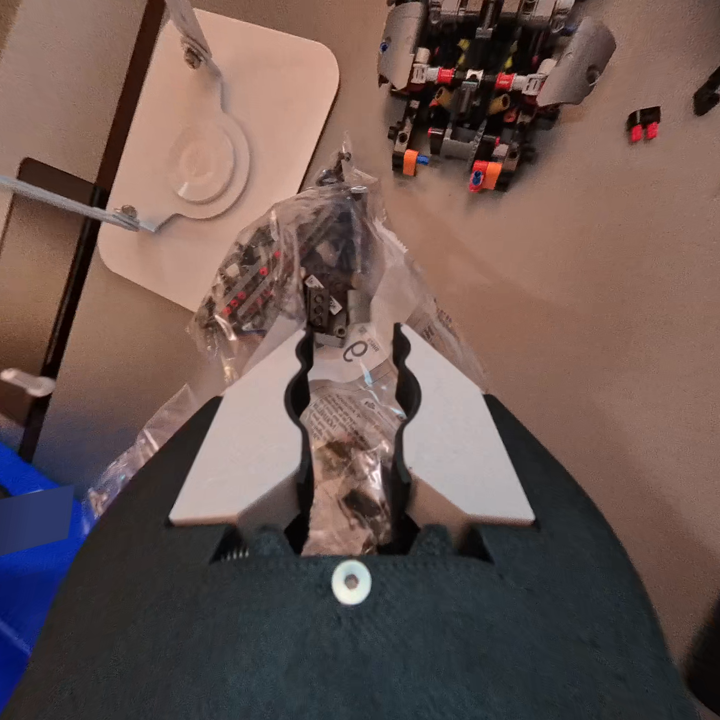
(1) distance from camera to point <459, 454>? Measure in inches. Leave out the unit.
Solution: 3.0
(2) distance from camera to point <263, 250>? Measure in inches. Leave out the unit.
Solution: 8.5
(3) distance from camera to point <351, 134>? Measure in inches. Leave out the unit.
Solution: 9.4
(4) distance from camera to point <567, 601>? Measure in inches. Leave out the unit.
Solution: 2.0
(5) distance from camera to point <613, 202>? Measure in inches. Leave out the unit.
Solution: 8.1
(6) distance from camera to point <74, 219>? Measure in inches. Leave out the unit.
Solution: 11.6
